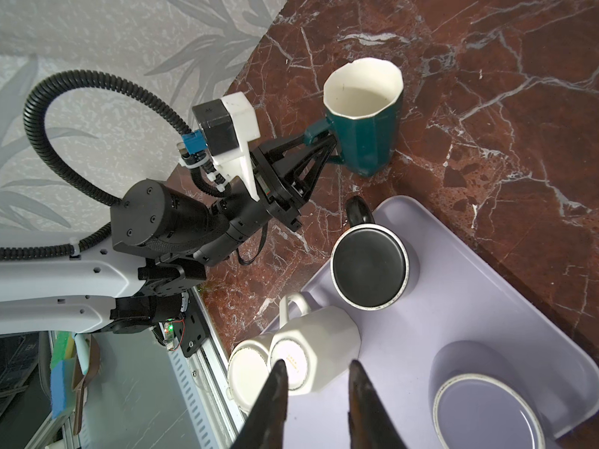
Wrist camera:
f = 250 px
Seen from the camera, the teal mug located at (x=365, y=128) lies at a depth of 0.257 m.
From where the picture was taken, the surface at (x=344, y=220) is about 0.371 m away.
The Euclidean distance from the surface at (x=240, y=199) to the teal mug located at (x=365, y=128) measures 0.151 m.
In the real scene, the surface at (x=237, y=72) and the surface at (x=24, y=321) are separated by 0.558 m, point to point.
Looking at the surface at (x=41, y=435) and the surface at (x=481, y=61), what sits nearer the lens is the surface at (x=481, y=61).
